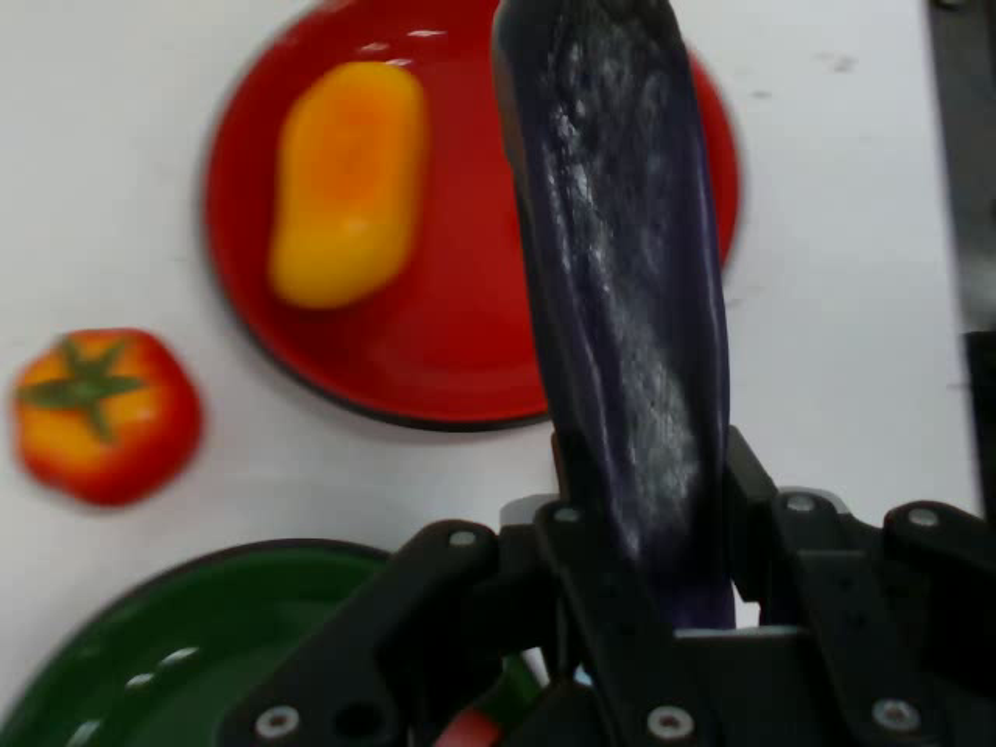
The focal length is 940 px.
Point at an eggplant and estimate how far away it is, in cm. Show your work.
Pixel: (603, 139)
Opposite edges: (532, 326), (721, 296)
Size in the image = sqrt((721 - 532)**2 + (326 - 296)**2) = 191 px
Real size ~ 3.7 cm
Distance from the camera = focal length * real size / size in the image = 940 * 3.7 / 191 = 18.2 cm
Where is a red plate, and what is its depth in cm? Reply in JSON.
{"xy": [430, 354], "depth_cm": 42.6}
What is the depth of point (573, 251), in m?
0.17
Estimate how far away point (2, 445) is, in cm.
41.6
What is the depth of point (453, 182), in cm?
46.1
